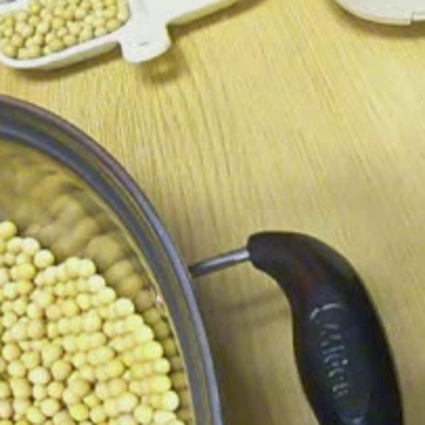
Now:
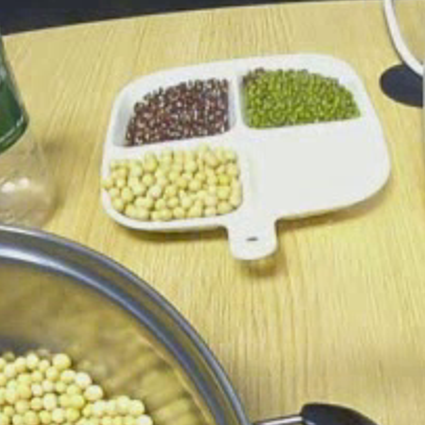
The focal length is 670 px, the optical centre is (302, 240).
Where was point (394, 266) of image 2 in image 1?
[297, 43]
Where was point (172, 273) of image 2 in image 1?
[76, 99]
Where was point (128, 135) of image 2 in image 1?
out of view
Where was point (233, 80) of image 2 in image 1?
out of view
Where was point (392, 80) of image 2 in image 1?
out of view
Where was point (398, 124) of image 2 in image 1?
out of view
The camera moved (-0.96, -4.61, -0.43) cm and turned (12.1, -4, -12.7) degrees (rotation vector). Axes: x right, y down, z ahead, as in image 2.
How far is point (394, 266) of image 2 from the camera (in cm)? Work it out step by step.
Match in image 1: (297, 43)
Lens distortion: too large to triangulate
Estimated depth ≈ 30.9 cm
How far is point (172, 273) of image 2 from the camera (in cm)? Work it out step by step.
Match in image 1: (76, 99)
Lens distortion: too large to triangulate
Estimated depth ≈ 31.3 cm
